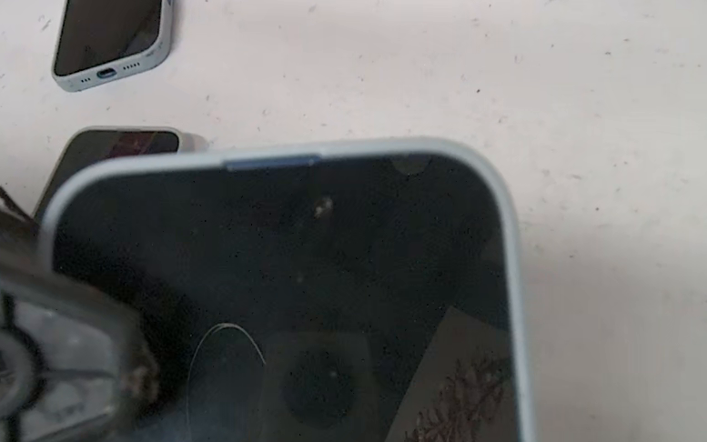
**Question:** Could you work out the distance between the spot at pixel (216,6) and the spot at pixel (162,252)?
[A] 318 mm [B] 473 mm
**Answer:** [A]

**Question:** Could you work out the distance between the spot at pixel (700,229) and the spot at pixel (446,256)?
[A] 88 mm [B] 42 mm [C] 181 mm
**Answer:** [C]

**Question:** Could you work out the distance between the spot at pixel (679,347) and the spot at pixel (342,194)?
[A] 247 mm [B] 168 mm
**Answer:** [B]

